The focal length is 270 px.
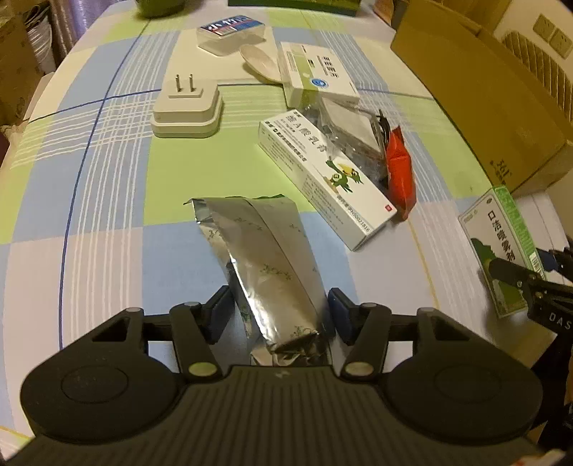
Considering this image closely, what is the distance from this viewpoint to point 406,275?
196 millimetres

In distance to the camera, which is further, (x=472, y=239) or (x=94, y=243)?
(x=472, y=239)

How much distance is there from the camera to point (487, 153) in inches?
10.45

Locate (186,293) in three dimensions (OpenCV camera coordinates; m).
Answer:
(-0.063, 0.043, 0.167)

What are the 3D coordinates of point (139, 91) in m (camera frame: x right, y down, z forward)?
(-0.164, -0.157, 0.247)

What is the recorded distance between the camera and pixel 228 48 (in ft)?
0.94

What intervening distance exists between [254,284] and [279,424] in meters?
0.08

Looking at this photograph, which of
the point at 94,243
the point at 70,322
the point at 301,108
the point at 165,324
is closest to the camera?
the point at 165,324

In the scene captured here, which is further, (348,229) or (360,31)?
(360,31)

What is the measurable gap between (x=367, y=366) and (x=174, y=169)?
0.20 meters

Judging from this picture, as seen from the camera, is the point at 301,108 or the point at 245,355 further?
the point at 301,108

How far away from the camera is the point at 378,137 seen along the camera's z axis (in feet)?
0.73

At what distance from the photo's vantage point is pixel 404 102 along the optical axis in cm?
30.9

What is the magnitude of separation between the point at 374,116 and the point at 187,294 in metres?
0.23

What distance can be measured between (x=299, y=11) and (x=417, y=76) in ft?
0.88

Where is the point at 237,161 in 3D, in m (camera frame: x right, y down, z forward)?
(-0.037, -0.056, 0.221)

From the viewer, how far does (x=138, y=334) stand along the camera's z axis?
0.07 m

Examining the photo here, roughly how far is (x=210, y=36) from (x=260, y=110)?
144 mm

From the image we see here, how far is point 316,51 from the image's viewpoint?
0.28 m

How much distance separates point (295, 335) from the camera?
0.365 ft

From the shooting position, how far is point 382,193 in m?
0.19

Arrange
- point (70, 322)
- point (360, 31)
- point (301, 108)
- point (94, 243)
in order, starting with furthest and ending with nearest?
1. point (360, 31)
2. point (301, 108)
3. point (94, 243)
4. point (70, 322)

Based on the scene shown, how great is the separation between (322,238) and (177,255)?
0.11 meters
